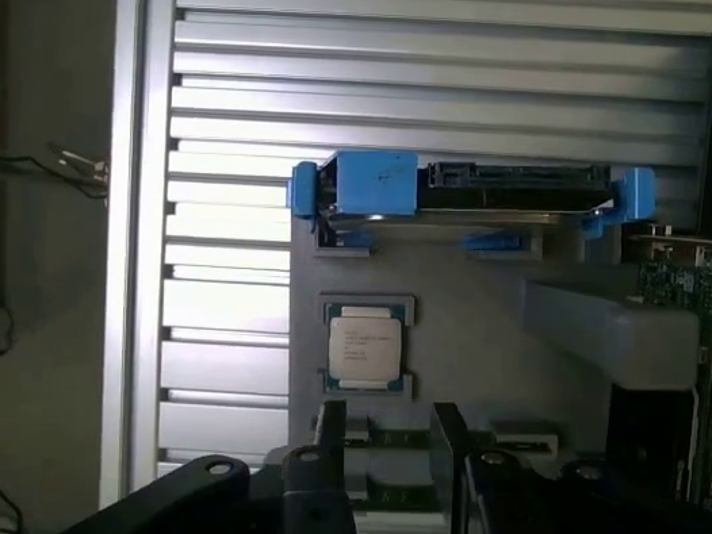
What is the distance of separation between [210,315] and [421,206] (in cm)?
20.1

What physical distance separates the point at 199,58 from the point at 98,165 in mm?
892

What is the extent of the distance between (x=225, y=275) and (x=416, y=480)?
17.5 centimetres

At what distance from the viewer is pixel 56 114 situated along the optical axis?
110.9 centimetres

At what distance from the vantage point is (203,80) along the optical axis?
33.0 centimetres

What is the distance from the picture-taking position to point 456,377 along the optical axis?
0.329 meters

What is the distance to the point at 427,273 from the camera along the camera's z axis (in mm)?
326

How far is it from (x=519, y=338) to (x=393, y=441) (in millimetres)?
99

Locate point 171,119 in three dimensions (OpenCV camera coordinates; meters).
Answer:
(-0.115, -0.092, 0.330)

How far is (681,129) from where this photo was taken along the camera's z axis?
13.01 inches

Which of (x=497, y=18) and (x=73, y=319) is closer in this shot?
(x=497, y=18)

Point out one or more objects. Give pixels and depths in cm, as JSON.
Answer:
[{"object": "cpu", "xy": [370, 346], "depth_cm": 31.5}]

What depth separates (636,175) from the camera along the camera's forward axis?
0.548 feet

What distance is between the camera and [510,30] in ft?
1.075

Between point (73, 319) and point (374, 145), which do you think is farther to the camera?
point (73, 319)

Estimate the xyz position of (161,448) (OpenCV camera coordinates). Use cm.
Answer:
(-12.6, 11.7, 34.0)

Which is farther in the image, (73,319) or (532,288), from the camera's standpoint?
(73,319)

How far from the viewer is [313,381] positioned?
32.4 centimetres
